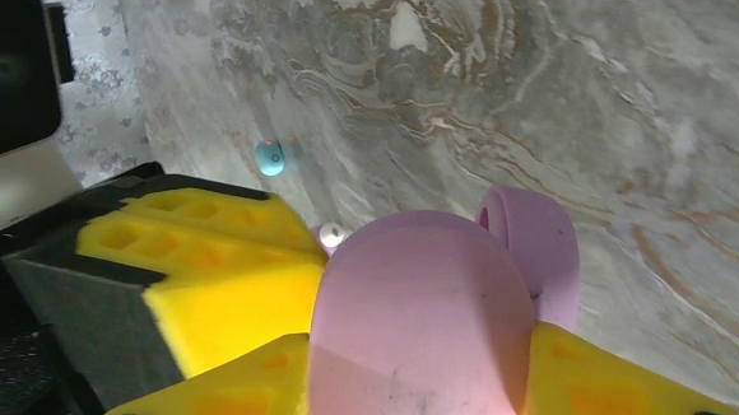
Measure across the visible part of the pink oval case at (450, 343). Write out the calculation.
True size ≈ 3.6 cm
Edges: (311, 343), (528, 343)
Apparent size = 528 − 311 = 217 px
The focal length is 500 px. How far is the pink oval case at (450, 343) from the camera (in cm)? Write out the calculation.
Depth = focal length × true size ÷ apparent size = 500 × 3.6 ÷ 217 = 8.3 cm
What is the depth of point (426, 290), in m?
0.08
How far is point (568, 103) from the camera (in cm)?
13.8
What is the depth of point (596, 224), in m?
0.14
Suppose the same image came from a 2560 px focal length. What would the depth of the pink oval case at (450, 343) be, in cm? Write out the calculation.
Depth = focal length × true size ÷ apparent size = 2560 × 3.6 ÷ 217 = 42.5 cm
